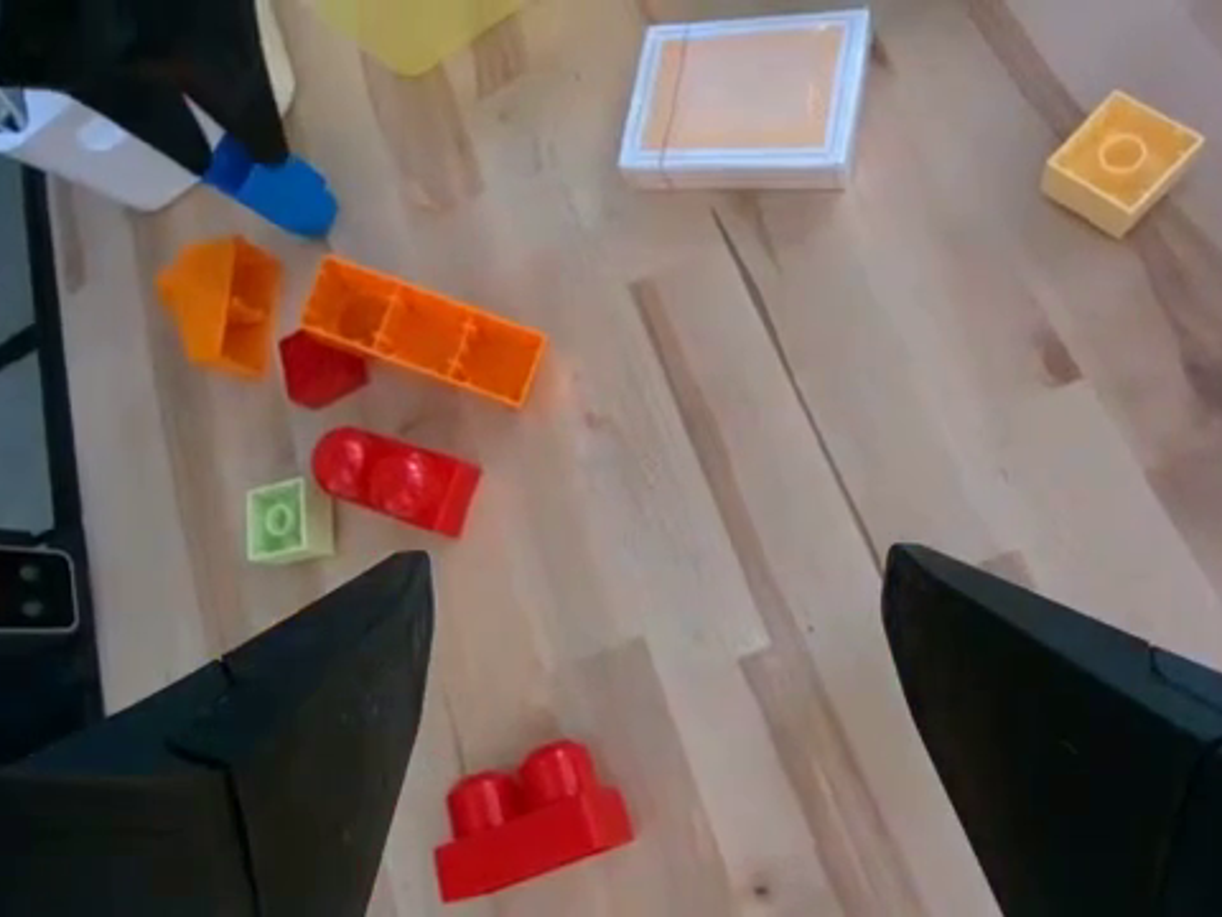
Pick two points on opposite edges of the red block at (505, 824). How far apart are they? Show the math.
Real size ≈ 6.6 cm
Edges: (436, 850), (613, 784)
Size in pixels = √((613 − 436)² + (850 − 784)²) = 189 px
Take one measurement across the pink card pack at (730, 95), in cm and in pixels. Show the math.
Real size ≈ 9.1 cm
Edges: (633, 94), (860, 98)
Size in pixels = √((860 − 633)² + (98 − 94)²) = 227 px
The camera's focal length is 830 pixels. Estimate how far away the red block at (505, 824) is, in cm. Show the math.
Distance from the camera = focal length × real size / size in pixels = 830 × 6.6 / 189 = 29.0 cm
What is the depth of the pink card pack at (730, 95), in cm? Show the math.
Distance from the camera = focal length × real size / size in pixels = 830 × 9.1 / 227 = 33.3 cm
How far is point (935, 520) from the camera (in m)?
0.28
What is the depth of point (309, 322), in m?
0.33
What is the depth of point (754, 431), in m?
0.31
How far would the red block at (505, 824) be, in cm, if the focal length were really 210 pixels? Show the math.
Distance from the camera = focal length × real size / size in pixels = 210 × 6.6 / 189 = 7.3 cm
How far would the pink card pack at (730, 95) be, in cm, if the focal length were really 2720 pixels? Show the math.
Distance from the camera = focal length × real size / size in pixels = 2720 × 9.1 / 227 = 109.0 cm
